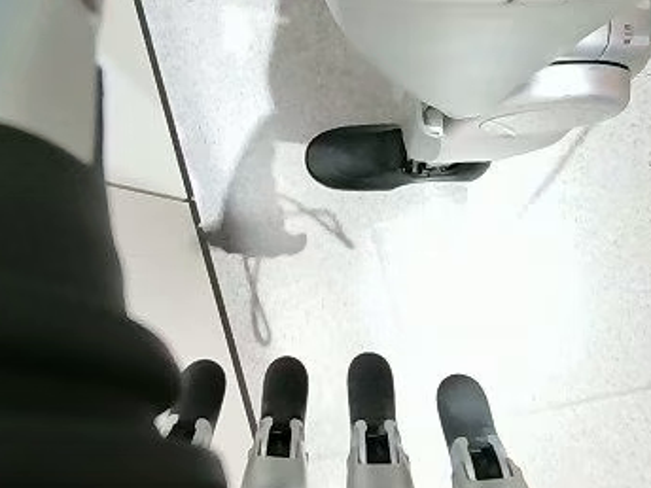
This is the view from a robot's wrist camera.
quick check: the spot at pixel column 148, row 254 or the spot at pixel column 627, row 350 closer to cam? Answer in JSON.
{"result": "spot at pixel column 148, row 254"}
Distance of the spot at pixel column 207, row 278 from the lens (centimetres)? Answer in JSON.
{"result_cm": 57.9}
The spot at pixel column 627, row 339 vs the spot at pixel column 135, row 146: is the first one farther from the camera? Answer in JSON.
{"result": true}
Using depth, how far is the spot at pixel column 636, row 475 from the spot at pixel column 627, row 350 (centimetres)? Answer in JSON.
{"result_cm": 12.6}
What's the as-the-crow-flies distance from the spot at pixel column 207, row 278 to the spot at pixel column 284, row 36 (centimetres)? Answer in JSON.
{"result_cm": 26.0}
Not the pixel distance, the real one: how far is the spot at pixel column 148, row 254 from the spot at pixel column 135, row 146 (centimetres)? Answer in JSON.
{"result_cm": 9.1}
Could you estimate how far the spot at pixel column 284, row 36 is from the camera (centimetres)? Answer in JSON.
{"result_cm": 61.5}
